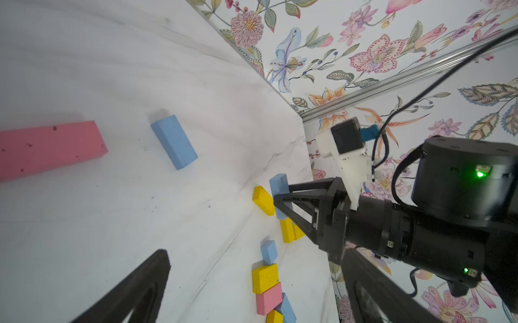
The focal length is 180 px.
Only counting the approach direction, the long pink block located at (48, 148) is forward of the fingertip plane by 5.9 cm.
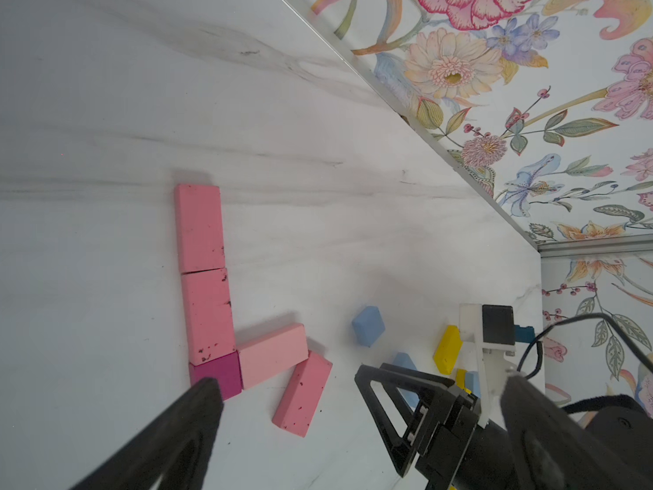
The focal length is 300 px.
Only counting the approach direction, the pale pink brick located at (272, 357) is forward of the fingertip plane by 11.1 cm.
